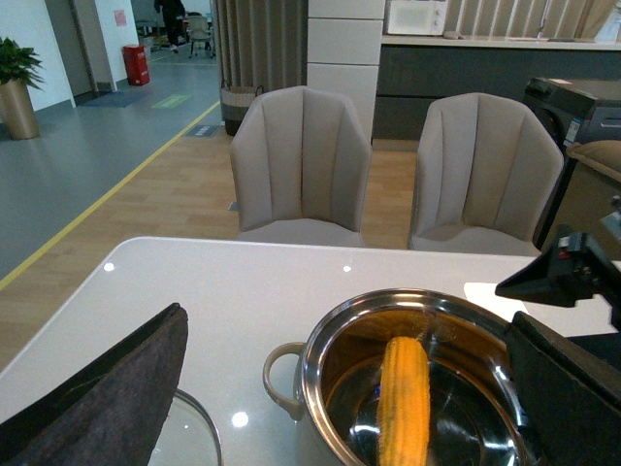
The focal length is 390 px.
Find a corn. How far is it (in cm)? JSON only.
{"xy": [403, 393], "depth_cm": 34.0}
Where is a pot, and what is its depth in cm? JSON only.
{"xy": [315, 389], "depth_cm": 34.4}
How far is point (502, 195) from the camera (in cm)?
140.8
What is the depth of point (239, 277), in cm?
71.1
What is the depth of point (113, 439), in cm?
7.1
